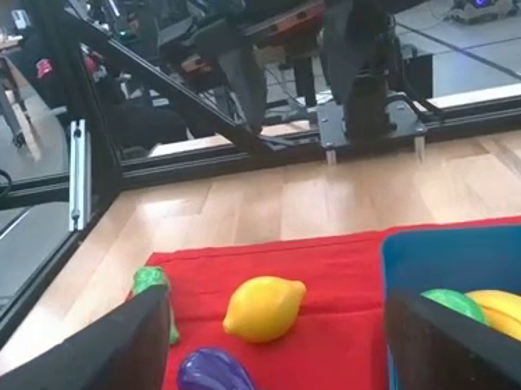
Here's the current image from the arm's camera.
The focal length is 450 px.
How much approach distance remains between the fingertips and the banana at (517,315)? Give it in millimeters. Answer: ~114 millimeters
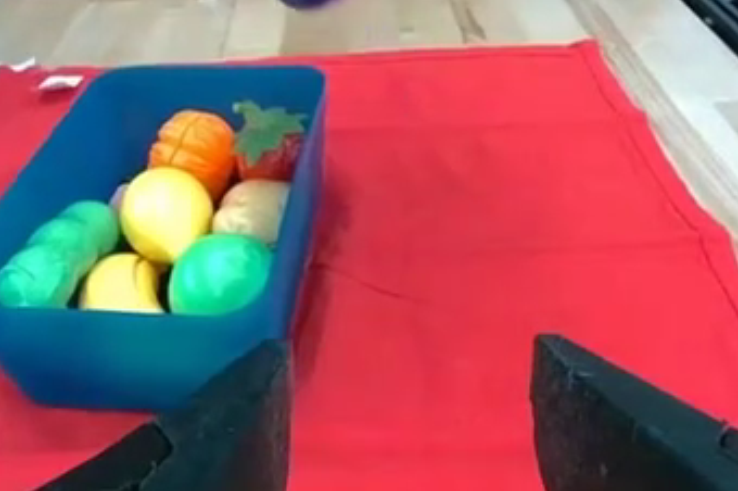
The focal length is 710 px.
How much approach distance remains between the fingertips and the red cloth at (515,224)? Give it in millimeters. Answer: ~248 millimeters
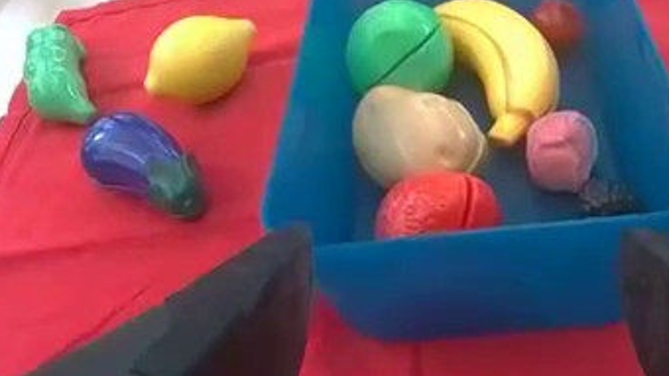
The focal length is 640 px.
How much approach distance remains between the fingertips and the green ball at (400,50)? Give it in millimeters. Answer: ~174 millimeters
